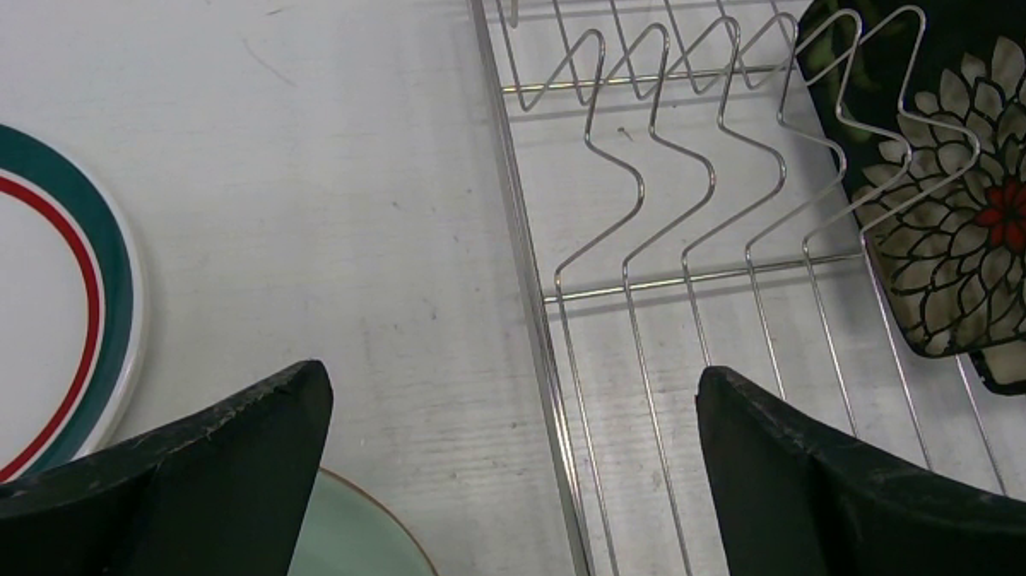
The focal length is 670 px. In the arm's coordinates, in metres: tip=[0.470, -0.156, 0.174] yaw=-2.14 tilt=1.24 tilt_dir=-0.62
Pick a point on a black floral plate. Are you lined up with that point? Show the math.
Black floral plate: at (984, 214)
Going straight down, the gripper lands at: (477, 463)
Offset right in the image ~ 0.203 m
Offset up in the image ~ 0.096 m
Image right, in the arm's axes = (cos(yaw), sin(yaw)) = (cos(-2.14), sin(-2.14)) = (-0.539, -0.842)
Image up, in the arm's axes = (-sin(yaw), cos(yaw)) = (0.842, -0.539)
Move = offset right * image right + offset up * image up = 0.203 * (-0.539, -0.842) + 0.096 * (0.842, -0.539) = (-0.029, -0.223) m
New position = tip + move = (0.470, -0.156) + (-0.029, -0.223) = (0.441, -0.379) m
Distance to move = sqrt((-0.029)**2 + (-0.223)**2) = 0.225 m
Lined up (within 0.02 m)? 0.225 >= 0.02, so no
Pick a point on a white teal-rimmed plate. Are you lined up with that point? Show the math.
White teal-rimmed plate: at (69, 299)
Going straight down, the gripper lands at: (477, 463)
Offset right in the image ~ -0.179 m
Offset up in the image ~ 0.063 m
Image right, in the arm's axes = (cos(yaw), sin(yaw)) = (cos(-2.14), sin(-2.14)) = (-0.539, -0.842)
Image up, in the arm's axes = (-sin(yaw), cos(yaw)) = (0.842, -0.539)
Move = offset right * image right + offset up * image up = -0.179 * (-0.539, -0.842) + 0.063 * (0.842, -0.539) = (0.150, 0.117) m
New position = tip + move = (0.470, -0.156) + (0.150, 0.117) = (0.620, -0.039) m
Distance to move = sqrt(0.150**2 + 0.117**2) = 0.190 m
Lined up (within 0.02 m)? 0.190 >= 0.02, so no
